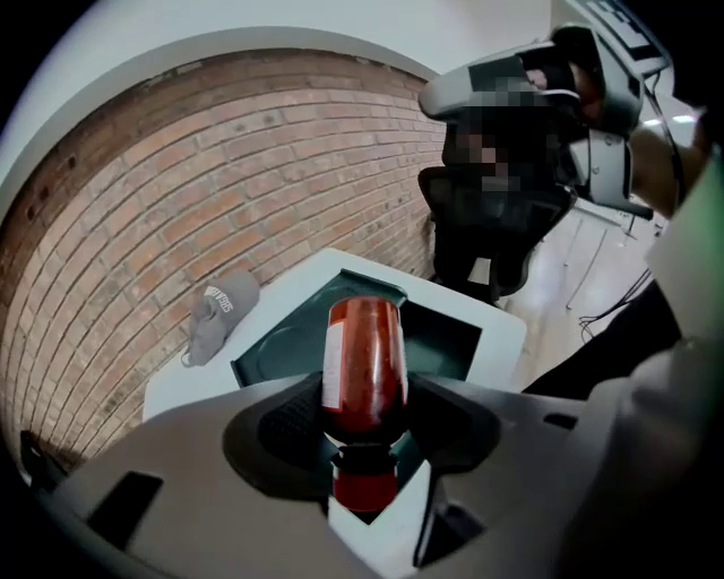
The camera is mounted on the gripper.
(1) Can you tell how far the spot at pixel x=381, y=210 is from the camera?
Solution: 28.8 inches
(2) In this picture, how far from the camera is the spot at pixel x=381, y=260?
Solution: 33.7 inches
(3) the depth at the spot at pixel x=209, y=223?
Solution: 13.3 inches
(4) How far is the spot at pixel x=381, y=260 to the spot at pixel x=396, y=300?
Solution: 25.2 inches
